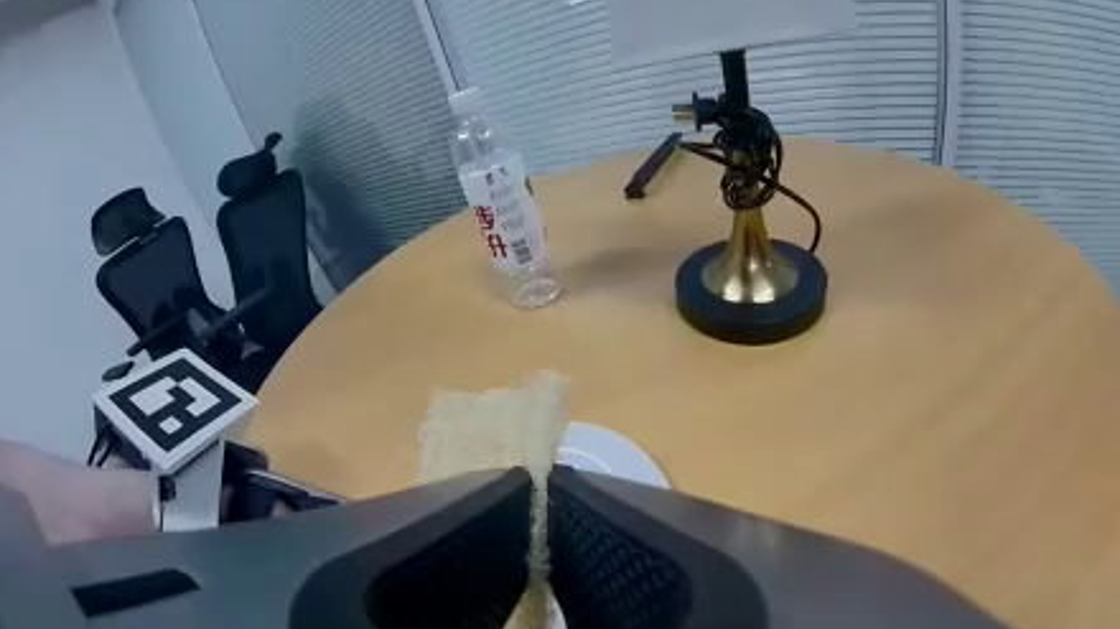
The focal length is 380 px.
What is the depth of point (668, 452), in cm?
23.1
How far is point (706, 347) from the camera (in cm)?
29.6
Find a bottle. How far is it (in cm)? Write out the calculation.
Location: (495, 187)
Edges: (472, 207), (531, 188)
Size in the image = √((531 − 472)² + (207 − 188)²) = 62 px
Physical size ≈ 5.7 cm
Distance = focal length × physical size ÷ size in the image = 380 × 5.7 ÷ 62 = 34.9 cm
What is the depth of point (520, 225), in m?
0.36
